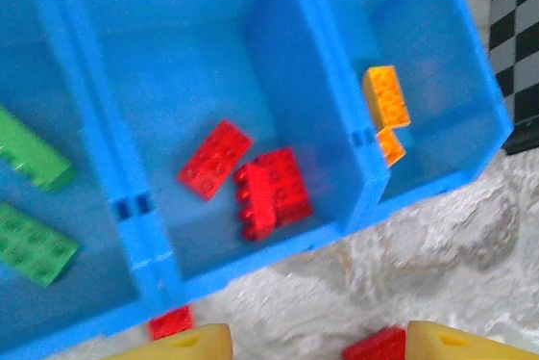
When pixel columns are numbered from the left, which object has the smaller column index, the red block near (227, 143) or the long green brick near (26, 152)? The long green brick.
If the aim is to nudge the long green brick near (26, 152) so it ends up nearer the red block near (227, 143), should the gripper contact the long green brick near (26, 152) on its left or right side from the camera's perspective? Left.
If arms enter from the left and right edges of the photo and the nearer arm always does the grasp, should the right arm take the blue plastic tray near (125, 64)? No.
